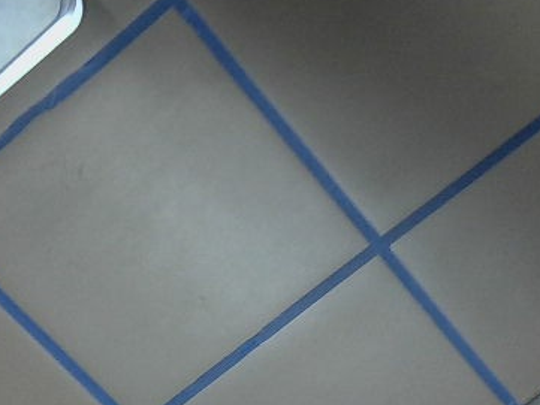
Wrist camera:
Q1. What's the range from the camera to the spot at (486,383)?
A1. 56.0 cm or so.

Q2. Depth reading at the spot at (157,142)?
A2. 48.8 cm or so.

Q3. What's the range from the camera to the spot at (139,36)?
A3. Its depth is about 47.0 cm.

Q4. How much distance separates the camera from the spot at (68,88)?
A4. Roughly 47.3 cm from the viewpoint.

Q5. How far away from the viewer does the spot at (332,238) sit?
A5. Close to 51.9 cm.

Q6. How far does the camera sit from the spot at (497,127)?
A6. Depth: 51.4 cm.

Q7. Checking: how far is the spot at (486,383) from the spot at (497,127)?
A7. roughly 20.3 cm

